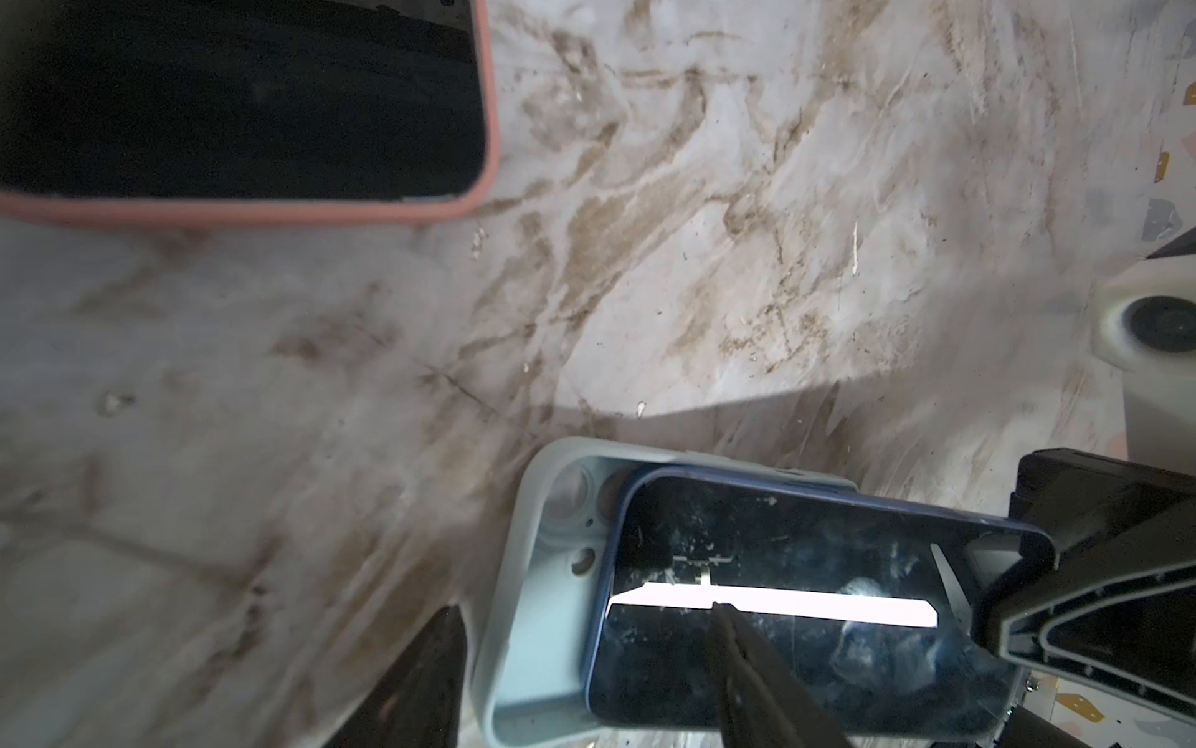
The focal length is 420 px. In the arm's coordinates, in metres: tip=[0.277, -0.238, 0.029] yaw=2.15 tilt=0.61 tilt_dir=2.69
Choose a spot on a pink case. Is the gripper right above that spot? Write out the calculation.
Pink case: at (189, 216)
Going straight down, the gripper lands at: (558, 603)
Gap right in the picture ≈ -0.059 m
Gap up in the picture ≈ 0.079 m
Picture right, in the arm's axes = (cos(yaw), sin(yaw)) = (cos(2.15), sin(2.15)) = (-0.547, 0.837)
Picture up, in the arm's axes = (-sin(yaw), cos(yaw)) = (-0.837, -0.547)
Move = gap right × picture right + gap up × picture up = -0.059 × (-0.547, 0.837) + 0.079 × (-0.837, -0.547) = (-0.034, -0.093) m
Target = tip + move = (0.277, -0.238) + (-0.034, -0.093) = (0.243, -0.331) m
Distance to move = √((-0.034)² + (-0.093)²) = 0.099 m
Lined up (within 0.02 m)? 0.099 ≥ 0.02, so no
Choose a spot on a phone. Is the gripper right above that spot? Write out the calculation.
Phone: at (866, 580)
Going straight down, the gripper lands at: (558, 603)
Gap right in the picture ≈ 0.086 m
Gap up in the picture ≈ -0.006 m (as if seen from straight overhead; perspective puts the point's pixel above the landing spot)
Picture right, in the arm's axes = (cos(yaw), sin(yaw)) = (cos(2.15), sin(2.15)) = (-0.547, 0.837)
Picture up, in the arm's axes = (-sin(yaw), cos(yaw)) = (-0.837, -0.547)
Move = gap right × picture right + gap up × picture up = 0.086 × (-0.547, 0.837) + (-0.006) × (-0.837, -0.547) = (-0.042, 0.075) m
Target = tip + move = (0.277, -0.238) + (-0.042, 0.075) = (0.235, -0.163) m
Distance to move = √((-0.042)² + 0.075²) = 0.086 m
Lined up (within 0.02 m)? 0.086 ≥ 0.02, so no
